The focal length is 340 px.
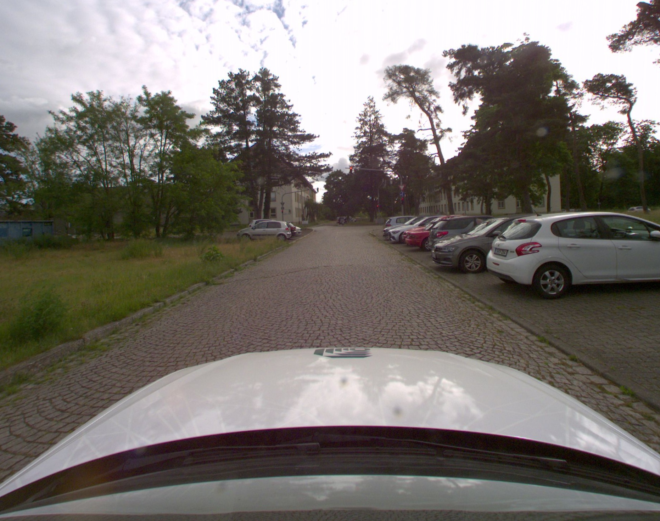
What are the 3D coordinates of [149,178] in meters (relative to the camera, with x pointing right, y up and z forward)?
(-11.05, 4.99, 20.90)

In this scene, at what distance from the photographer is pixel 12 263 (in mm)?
14360

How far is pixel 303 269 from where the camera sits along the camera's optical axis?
34.6ft

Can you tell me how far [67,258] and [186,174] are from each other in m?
8.17

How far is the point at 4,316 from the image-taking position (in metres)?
5.44

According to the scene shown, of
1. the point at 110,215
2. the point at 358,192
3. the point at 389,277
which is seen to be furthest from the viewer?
the point at 358,192

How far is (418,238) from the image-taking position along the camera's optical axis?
1457 cm

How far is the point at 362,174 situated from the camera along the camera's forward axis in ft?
208

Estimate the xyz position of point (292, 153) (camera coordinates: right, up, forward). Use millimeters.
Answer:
(-4440, 12887, 40902)

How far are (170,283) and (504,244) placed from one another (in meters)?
7.35

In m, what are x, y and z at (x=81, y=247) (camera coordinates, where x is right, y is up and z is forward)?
(-14.02, 0.82, 19.89)

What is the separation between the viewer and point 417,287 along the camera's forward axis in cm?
730

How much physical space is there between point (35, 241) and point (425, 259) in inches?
810

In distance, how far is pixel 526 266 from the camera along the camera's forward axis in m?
6.11

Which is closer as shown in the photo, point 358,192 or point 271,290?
point 271,290

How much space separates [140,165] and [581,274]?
26171 mm

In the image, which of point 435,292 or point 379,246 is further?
point 379,246

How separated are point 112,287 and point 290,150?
41814 mm

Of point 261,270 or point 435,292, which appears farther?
point 261,270

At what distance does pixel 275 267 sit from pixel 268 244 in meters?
7.06

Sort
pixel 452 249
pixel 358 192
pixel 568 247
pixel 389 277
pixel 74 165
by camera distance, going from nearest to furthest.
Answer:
pixel 568 247
pixel 389 277
pixel 452 249
pixel 74 165
pixel 358 192

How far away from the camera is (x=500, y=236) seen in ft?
22.6

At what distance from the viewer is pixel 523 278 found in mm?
6172
